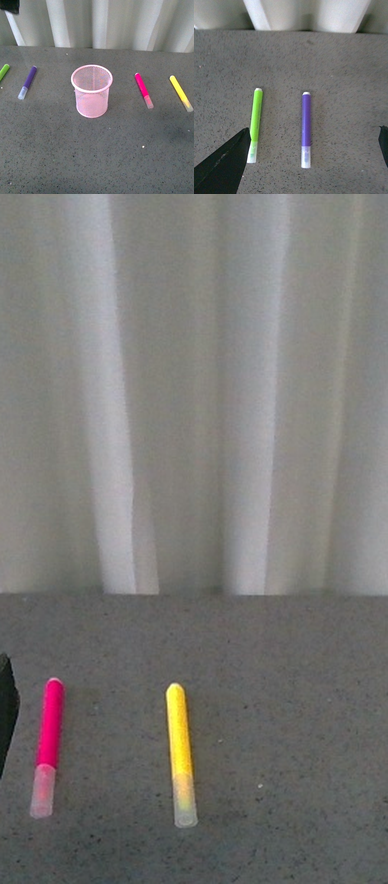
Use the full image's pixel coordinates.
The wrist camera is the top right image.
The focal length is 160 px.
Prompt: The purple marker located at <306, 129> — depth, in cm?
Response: 28.4 cm

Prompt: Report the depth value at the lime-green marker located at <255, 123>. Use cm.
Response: 28.8 cm

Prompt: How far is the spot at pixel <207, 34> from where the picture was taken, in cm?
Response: 36.0 cm

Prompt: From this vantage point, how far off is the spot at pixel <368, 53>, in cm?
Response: 33.3 cm

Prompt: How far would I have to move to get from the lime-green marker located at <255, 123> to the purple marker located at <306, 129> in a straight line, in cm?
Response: 9.2 cm

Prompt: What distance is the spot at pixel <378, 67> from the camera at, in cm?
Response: 32.4 cm

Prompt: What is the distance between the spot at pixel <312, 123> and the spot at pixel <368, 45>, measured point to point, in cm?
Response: 20.9 cm

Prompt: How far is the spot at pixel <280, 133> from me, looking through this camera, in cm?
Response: 29.2 cm

